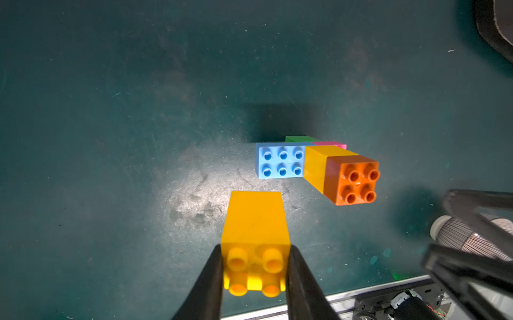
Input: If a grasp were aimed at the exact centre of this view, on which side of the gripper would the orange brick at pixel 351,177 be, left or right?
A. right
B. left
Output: A. right
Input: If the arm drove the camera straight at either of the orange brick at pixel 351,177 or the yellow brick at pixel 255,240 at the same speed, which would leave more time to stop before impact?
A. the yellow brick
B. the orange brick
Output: B. the orange brick
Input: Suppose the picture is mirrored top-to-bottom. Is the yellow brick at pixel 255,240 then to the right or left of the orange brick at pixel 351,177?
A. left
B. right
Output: A. left
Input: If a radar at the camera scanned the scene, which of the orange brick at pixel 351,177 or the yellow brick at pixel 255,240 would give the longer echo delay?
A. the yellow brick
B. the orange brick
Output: B. the orange brick
